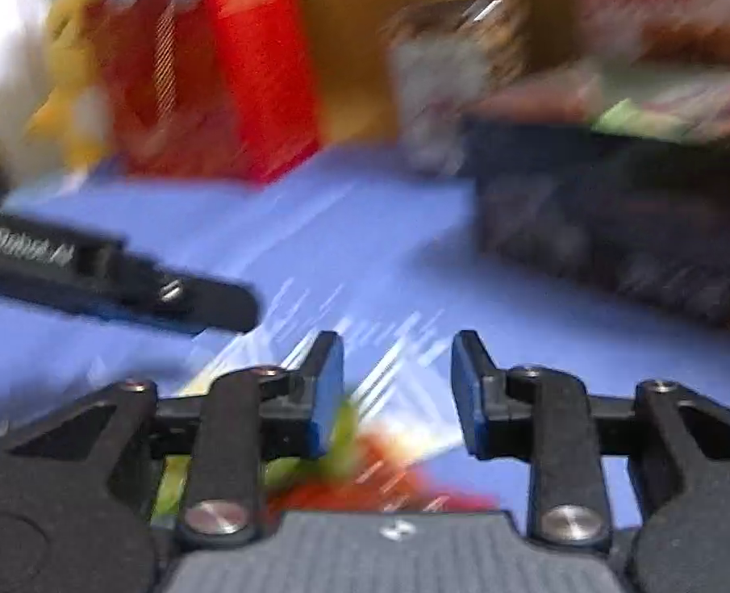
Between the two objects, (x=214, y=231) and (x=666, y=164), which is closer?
(x=666, y=164)

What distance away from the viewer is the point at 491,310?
27.1 cm

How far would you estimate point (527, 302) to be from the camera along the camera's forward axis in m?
0.270

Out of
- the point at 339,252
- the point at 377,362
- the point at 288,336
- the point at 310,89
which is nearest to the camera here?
the point at 377,362

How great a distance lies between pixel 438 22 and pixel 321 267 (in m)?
0.186

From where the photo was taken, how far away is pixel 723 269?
198mm

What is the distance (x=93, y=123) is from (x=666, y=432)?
0.652 meters

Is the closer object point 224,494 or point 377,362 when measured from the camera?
point 224,494

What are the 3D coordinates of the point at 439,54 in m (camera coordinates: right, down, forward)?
(0.050, -0.162, 0.377)

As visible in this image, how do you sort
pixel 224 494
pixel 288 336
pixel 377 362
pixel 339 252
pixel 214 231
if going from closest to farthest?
pixel 224 494, pixel 377 362, pixel 288 336, pixel 339 252, pixel 214 231

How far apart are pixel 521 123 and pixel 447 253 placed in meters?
0.095

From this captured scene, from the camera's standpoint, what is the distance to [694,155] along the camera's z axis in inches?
7.38

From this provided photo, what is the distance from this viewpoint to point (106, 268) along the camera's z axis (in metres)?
0.166

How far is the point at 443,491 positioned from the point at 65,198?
1.656 ft

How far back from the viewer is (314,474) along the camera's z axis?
7.68 inches

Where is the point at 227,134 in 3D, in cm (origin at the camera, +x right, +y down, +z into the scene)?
(-11.8, -13.4, 48.3)

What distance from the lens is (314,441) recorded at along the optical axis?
9.4 cm

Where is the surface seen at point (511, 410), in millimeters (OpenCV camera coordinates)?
(24, 19, 95)

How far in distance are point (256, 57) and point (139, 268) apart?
13.27 inches

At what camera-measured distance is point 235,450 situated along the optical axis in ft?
0.247

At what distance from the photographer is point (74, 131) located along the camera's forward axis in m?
0.602

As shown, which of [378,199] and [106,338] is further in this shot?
[378,199]

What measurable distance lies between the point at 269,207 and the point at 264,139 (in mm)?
90
